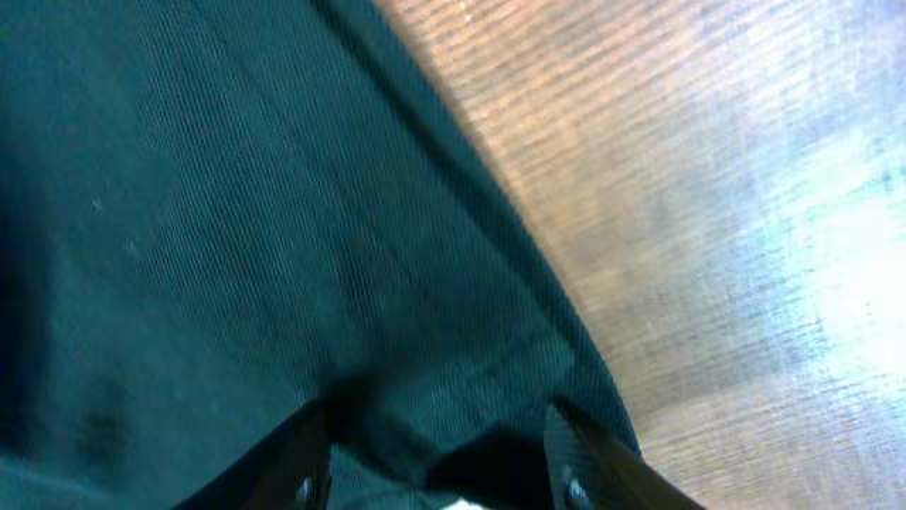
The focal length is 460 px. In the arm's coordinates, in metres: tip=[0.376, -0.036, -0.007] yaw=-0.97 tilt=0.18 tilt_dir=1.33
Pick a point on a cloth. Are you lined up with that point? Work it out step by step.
Cloth: pixel (262, 231)
Where the gripper would land: (447, 422)
Offset right in the picture ≈ -0.036 m
Offset up in the picture ≈ 0.039 m
Picture right, in the arm's axes = (cos(yaw), sin(yaw)) = (cos(-0.97), sin(-0.97)) = (0.565, -0.825)
Picture up, in the arm's axes = (-sin(yaw), cos(yaw)) = (0.825, 0.565)
Move = offset right × picture right + offset up × picture up = -0.036 × (0.565, -0.825) + 0.039 × (0.825, 0.565) = (0.012, 0.052) m
New position = tip + move = (0.376, -0.036) + (0.012, 0.052) = (0.388, 0.016) m
Length of the move = √(0.012² + 0.052²) = 0.053 m
Lined up (within 0.02 m)? 0.053 ≥ 0.02, so no
